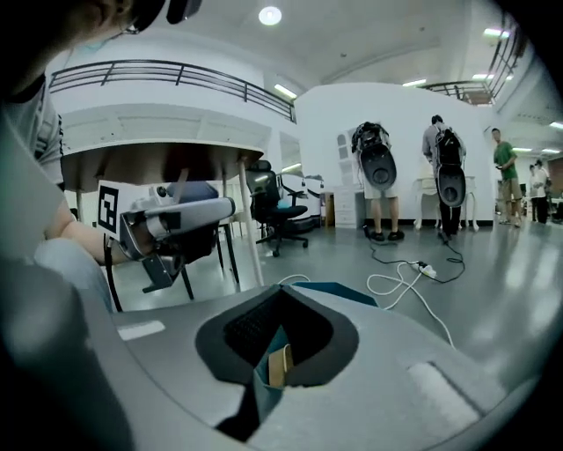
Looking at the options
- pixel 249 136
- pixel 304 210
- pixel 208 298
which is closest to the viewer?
pixel 208 298

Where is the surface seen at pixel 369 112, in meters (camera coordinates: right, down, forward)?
(1.620, -2.010, 1.769)

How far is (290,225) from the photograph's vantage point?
214.4 centimetres

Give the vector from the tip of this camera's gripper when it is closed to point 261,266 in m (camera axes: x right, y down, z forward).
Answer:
(-0.158, 0.315, 0.944)

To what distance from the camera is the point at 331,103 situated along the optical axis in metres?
2.29

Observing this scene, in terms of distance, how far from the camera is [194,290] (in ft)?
2.36

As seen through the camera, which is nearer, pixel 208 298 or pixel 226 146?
pixel 226 146

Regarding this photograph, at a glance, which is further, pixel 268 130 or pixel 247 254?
pixel 268 130

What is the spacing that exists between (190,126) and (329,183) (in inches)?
133.77

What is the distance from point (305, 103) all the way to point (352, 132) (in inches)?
68.46

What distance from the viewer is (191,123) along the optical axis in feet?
7.28

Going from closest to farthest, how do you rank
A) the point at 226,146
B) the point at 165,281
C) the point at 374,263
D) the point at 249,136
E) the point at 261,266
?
the point at 165,281 < the point at 226,146 < the point at 374,263 < the point at 261,266 < the point at 249,136

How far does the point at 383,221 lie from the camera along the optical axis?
2.07 m

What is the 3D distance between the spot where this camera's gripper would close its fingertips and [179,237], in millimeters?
149

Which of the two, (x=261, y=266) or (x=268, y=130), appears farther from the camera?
(x=268, y=130)

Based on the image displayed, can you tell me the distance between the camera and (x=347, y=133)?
83.28 inches

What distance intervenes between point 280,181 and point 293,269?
156.4 centimetres

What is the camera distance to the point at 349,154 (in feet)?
7.15

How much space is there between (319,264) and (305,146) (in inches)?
118.66

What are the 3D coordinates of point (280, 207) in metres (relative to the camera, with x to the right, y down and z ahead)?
(-0.020, -0.157, 1.475)

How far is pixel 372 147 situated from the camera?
41.02 inches

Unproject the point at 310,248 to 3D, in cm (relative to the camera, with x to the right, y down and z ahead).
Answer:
(30.5, 28.7, 136.3)

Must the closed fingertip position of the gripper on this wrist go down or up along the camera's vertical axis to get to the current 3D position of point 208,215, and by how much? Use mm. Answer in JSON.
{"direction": "up", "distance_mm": 60}

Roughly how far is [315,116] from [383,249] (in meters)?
3.21

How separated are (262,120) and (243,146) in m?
2.72

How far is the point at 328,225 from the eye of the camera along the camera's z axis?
7.775ft

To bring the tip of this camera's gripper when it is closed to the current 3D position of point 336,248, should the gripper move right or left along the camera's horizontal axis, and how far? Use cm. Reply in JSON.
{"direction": "right", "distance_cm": 55.8}
